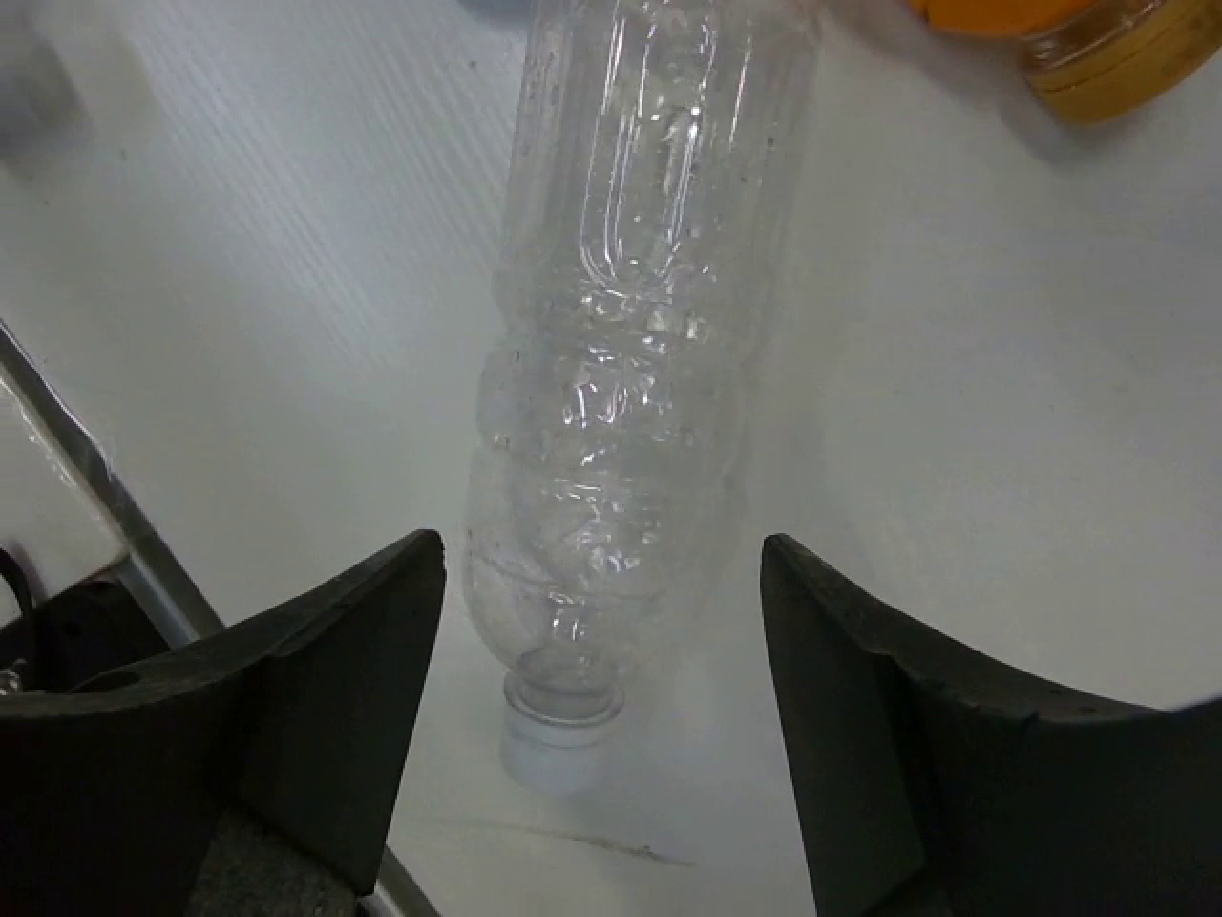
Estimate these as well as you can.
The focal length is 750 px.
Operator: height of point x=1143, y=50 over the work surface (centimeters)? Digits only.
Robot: 3.5
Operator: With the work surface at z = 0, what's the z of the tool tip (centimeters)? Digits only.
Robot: 7.2
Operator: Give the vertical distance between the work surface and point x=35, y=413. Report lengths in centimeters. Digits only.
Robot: 0.0
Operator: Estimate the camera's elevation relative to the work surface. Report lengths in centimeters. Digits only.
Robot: 21.3
